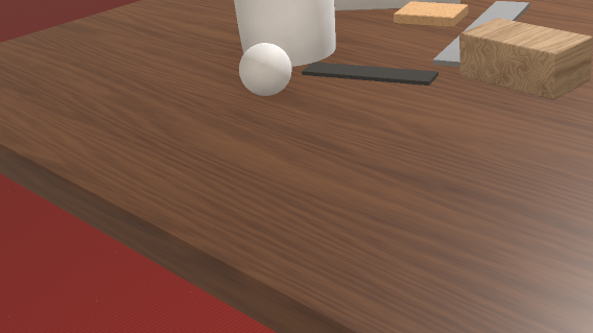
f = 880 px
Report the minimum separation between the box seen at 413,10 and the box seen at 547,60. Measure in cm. 10 cm
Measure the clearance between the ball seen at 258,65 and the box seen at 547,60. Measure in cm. 14 cm
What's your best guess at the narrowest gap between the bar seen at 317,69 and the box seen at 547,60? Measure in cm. 2 cm
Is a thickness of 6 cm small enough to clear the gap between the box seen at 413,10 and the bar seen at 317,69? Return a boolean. true
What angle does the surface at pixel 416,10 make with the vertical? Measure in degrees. 88°
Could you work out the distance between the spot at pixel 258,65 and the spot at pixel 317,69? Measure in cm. 8 cm
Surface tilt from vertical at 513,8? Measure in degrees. 90°
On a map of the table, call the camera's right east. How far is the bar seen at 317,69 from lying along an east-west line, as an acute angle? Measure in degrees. 27°
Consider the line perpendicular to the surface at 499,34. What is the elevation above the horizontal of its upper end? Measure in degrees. 90°
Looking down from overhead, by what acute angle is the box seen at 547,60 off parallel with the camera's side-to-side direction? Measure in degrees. 49°
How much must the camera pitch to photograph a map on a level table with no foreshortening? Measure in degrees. 64°
